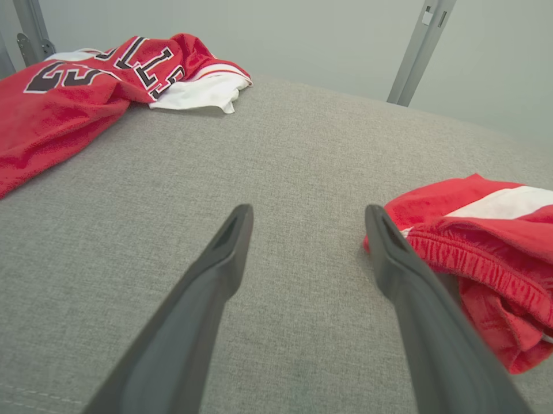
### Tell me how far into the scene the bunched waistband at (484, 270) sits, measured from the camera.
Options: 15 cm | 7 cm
15 cm

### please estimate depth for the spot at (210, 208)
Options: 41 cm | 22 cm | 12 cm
22 cm

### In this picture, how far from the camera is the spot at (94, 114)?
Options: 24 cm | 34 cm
24 cm

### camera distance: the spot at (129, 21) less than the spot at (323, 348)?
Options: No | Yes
No

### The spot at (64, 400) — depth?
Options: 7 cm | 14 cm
14 cm

